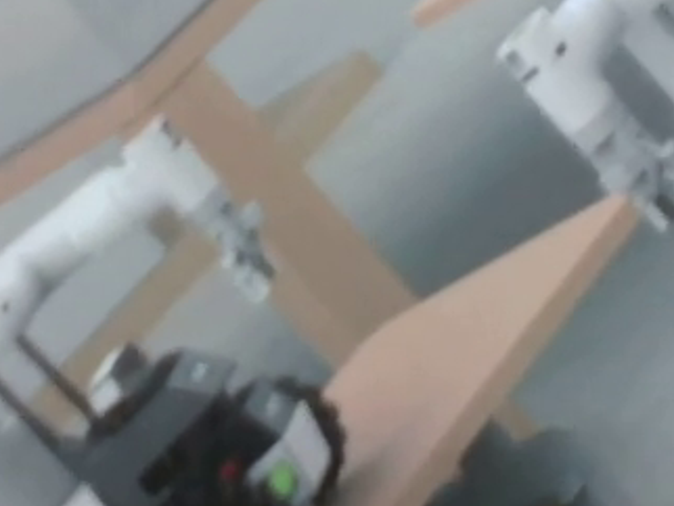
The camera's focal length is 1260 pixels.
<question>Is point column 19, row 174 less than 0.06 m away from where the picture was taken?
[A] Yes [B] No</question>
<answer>[B]</answer>
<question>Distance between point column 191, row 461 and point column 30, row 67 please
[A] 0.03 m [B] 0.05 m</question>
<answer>[B]</answer>
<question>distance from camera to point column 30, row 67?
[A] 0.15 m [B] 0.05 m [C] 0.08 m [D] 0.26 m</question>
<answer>[A]</answer>
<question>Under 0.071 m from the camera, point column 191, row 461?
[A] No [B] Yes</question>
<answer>[A]</answer>
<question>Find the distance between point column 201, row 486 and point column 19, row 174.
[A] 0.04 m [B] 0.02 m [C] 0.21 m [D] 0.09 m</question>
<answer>[A]</answer>
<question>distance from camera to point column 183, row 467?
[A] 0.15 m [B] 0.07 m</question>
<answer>[A]</answer>
